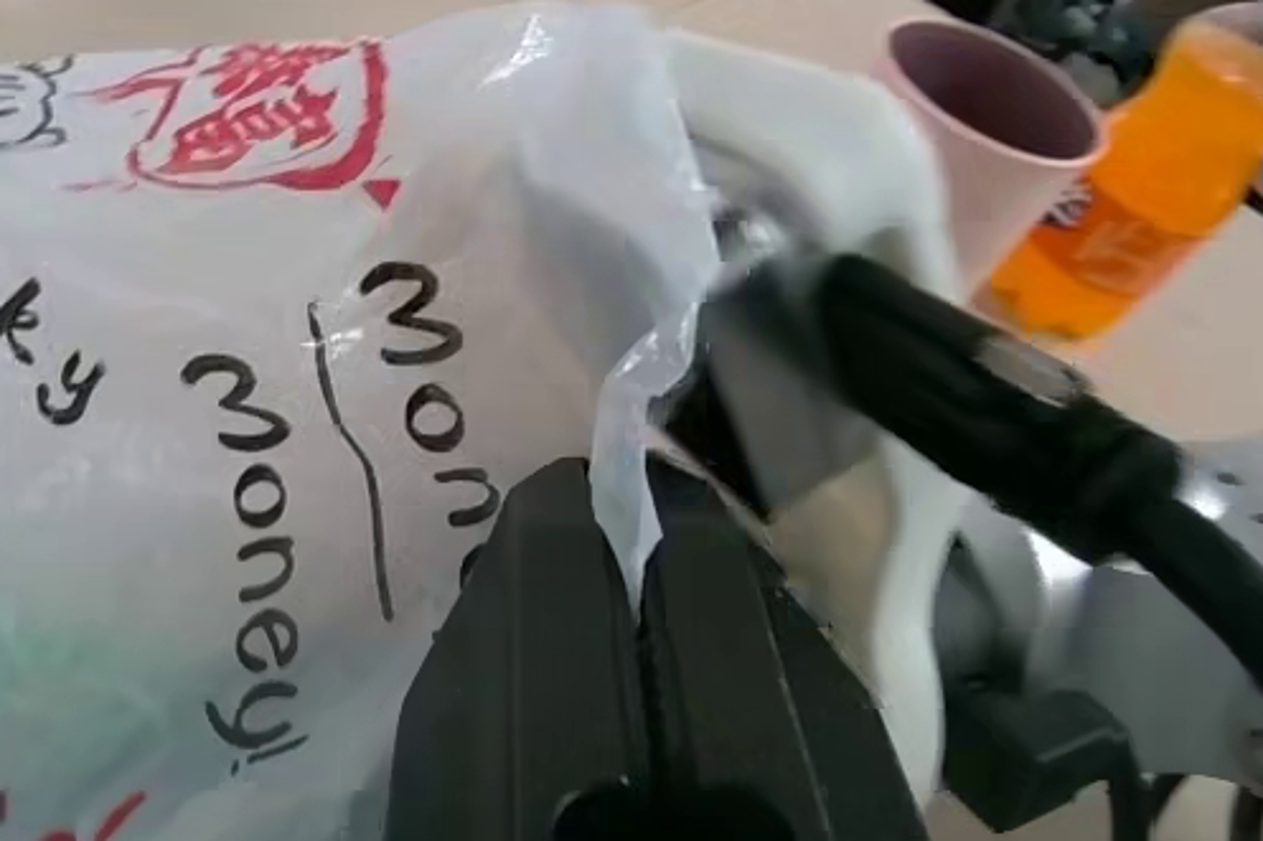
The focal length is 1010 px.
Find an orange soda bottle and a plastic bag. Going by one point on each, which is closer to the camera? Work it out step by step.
Orange soda bottle: pixel (1228, 95), depth ≈ 31.5 cm
Plastic bag: pixel (128, 384), depth ≈ 11.3 cm
Comparison: 11.3 < 31.5
Answer: plastic bag
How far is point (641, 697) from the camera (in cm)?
6.6
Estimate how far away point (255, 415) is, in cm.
10.9
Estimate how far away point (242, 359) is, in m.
0.112
